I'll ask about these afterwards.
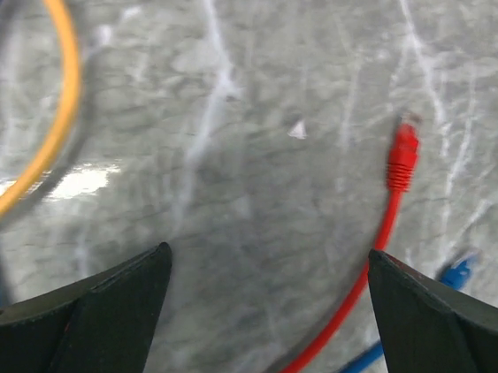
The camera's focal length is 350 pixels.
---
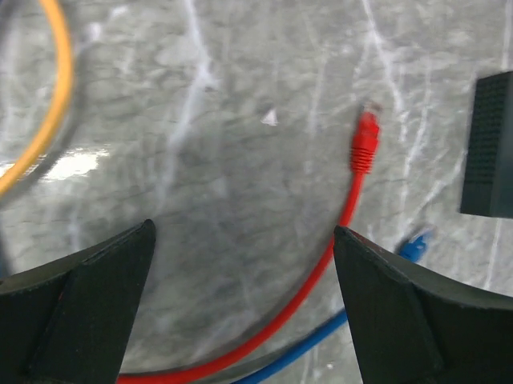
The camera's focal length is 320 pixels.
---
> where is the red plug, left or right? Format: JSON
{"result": "right"}
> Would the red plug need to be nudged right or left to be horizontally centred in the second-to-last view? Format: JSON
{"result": "left"}
